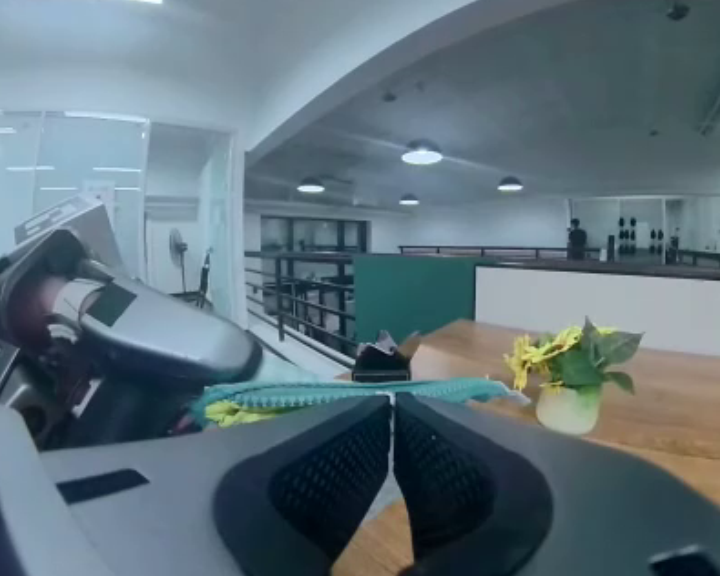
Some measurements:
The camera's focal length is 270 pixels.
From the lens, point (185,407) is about 11.6 cm away.
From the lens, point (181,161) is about 304.3 cm away.
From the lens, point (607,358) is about 31.1 cm away.
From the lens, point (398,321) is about 127.4 cm away.
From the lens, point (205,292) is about 367.2 cm away.
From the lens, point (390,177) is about 507.3 cm away.
